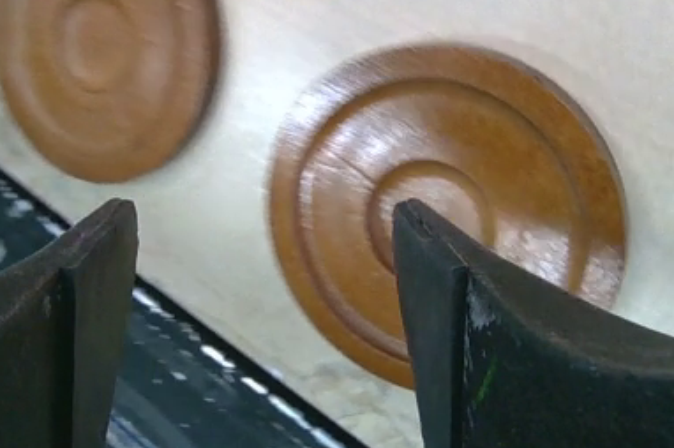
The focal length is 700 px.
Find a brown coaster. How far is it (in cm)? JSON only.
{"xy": [456, 127], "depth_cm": 20.1}
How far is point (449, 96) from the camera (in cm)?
19.9
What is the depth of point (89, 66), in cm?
27.0
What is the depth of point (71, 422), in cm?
9.9
